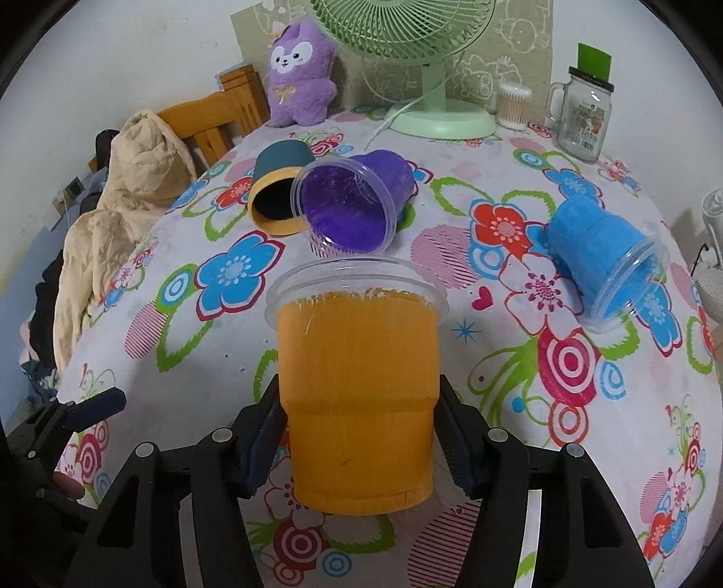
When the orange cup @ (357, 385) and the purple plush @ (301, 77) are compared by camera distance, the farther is the purple plush.
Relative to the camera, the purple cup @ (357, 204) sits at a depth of 22.5 cm.
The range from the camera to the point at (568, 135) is 25.5 cm.
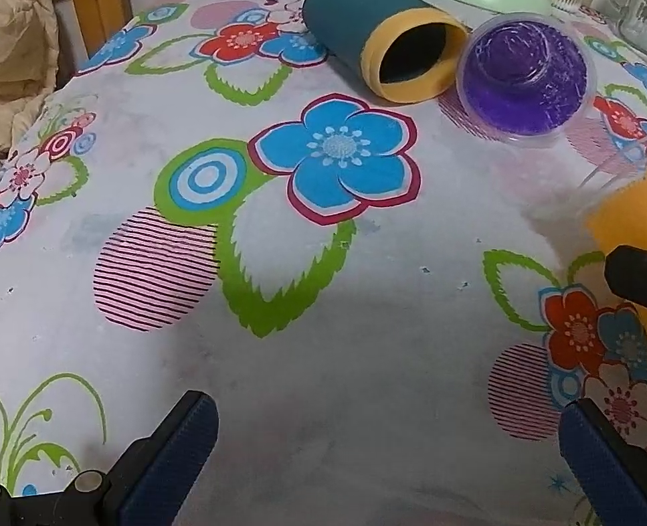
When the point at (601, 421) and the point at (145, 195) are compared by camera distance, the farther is the point at (145, 195).
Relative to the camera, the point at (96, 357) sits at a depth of 13.9 cm.
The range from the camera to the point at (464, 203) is 18.3 cm.
